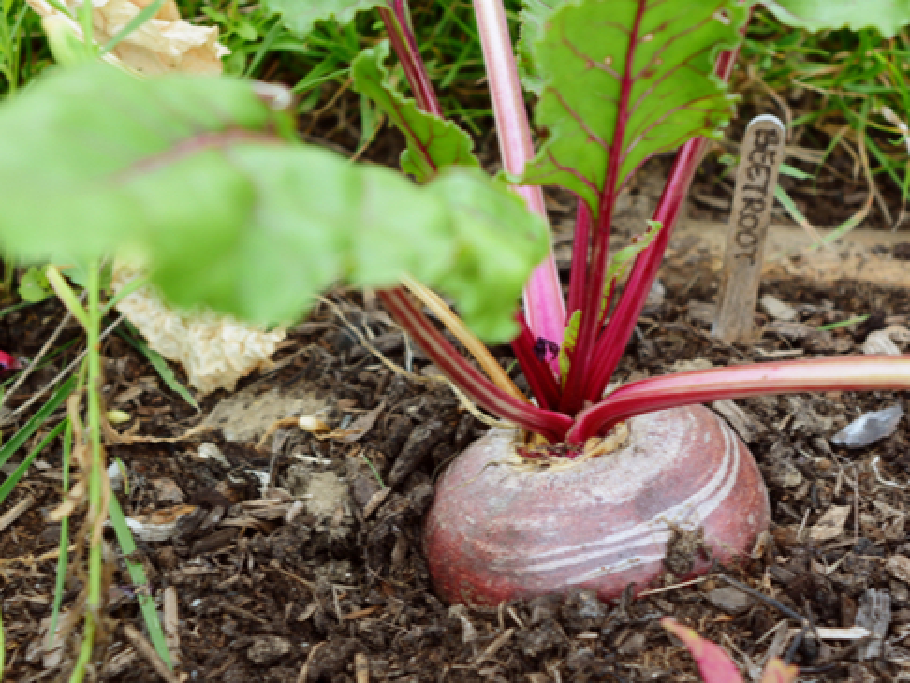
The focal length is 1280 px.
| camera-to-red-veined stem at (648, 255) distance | 32 centimetres |
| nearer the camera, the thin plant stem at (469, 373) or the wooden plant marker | The thin plant stem |
